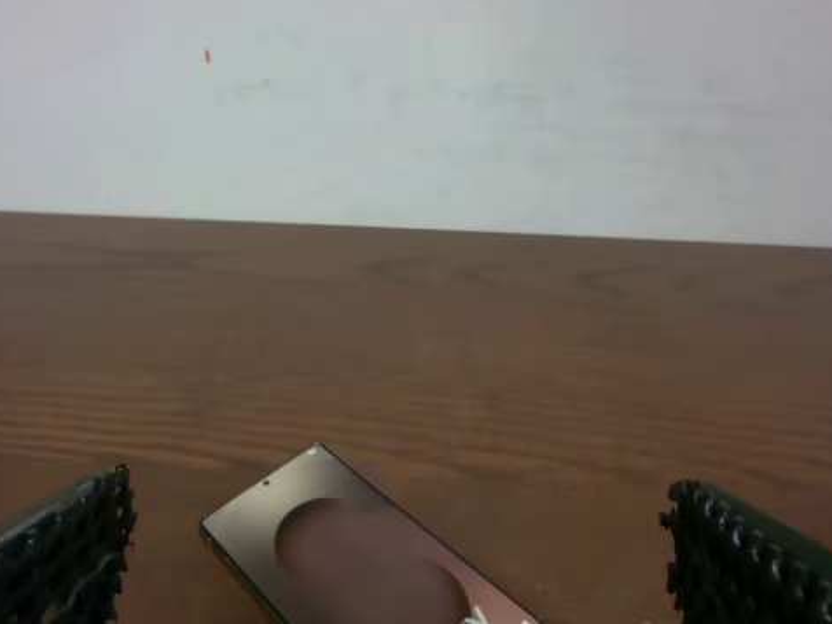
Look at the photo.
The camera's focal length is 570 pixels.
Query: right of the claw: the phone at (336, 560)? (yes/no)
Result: No.
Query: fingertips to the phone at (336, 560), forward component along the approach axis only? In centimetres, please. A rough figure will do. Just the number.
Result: 11
